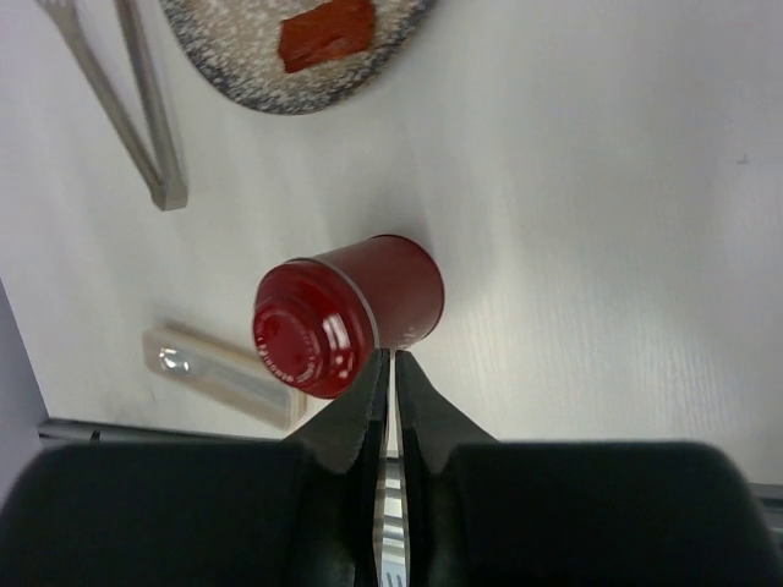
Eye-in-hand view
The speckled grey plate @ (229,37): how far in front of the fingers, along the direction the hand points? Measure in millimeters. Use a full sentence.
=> In the gripper's forward direction, the gap from the tips to the speckled grey plate @ (229,37) measures 311 mm.
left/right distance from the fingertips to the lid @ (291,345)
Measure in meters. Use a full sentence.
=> Measured left/right from the fingertips, the lid @ (291,345) sits 0.055 m left.
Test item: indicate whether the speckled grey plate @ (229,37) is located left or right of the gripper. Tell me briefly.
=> The speckled grey plate @ (229,37) lies to the gripper's left.
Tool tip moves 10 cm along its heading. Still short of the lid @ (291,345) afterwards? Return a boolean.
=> false
